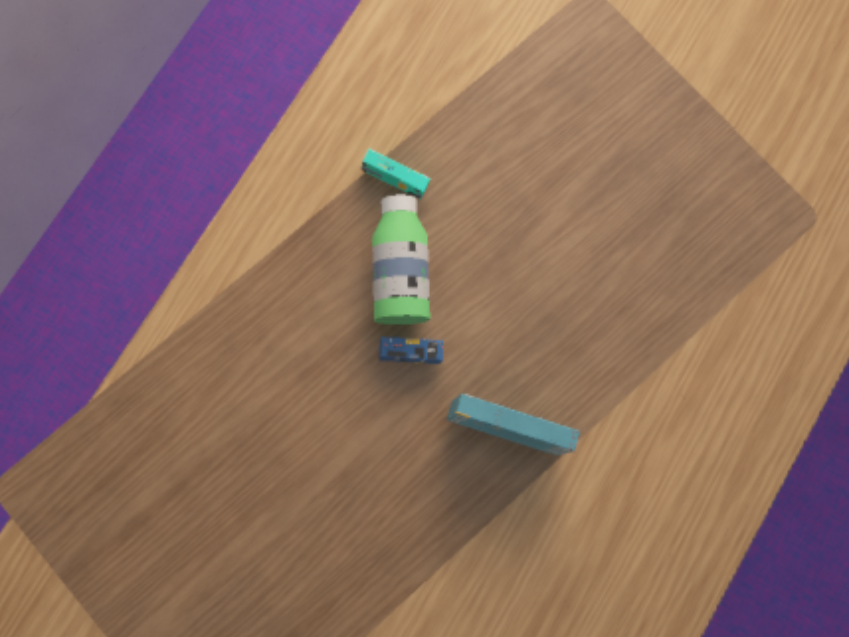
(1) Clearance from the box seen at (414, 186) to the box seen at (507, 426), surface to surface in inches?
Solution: about 7.0 inches
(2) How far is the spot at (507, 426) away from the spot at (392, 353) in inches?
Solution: about 4.5 inches
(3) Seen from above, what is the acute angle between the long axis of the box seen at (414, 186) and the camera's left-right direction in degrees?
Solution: about 26 degrees
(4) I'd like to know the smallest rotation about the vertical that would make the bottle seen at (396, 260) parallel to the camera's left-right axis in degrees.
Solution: about 88 degrees
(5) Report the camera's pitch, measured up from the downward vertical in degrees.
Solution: about 12 degrees
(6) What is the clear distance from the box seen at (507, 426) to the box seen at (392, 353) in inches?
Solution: about 1.3 inches
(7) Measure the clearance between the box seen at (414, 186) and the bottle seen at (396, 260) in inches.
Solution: about 0.4 inches
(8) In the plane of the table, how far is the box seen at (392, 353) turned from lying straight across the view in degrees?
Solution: about 2 degrees
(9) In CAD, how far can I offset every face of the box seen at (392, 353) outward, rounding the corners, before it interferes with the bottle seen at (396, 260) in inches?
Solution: about 0.5 inches
